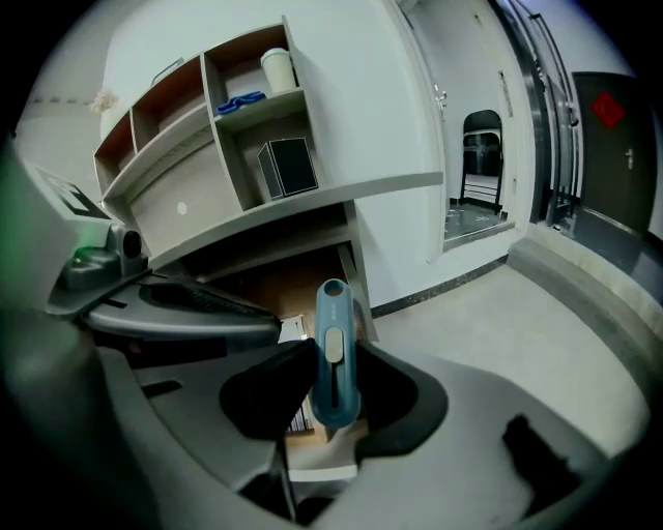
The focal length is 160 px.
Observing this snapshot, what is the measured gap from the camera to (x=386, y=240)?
641mm

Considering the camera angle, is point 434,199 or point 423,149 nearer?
point 423,149

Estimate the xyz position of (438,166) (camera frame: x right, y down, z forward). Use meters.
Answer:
(0.421, -0.405, 0.505)

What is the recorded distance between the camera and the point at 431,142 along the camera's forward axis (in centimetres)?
45.3

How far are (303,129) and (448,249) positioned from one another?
85.9 centimetres

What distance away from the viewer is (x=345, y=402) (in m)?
0.081

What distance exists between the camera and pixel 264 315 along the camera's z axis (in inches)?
3.65

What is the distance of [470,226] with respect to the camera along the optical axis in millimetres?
907

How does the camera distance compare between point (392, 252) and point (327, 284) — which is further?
point (392, 252)

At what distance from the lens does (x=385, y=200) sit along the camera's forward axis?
558 mm

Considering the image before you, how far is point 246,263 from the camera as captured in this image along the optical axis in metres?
0.159

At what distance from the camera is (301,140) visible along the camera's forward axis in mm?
269

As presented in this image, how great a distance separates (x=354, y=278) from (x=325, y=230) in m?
0.060

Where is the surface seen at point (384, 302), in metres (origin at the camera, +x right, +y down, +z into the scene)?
(0.270, 0.206, 0.818)

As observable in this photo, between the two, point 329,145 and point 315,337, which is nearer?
point 315,337

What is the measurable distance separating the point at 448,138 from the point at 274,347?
1.929 metres

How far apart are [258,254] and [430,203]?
0.696 metres

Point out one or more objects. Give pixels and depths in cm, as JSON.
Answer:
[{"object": "blue utility cutter", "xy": [334, 347], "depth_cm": 10.1}]
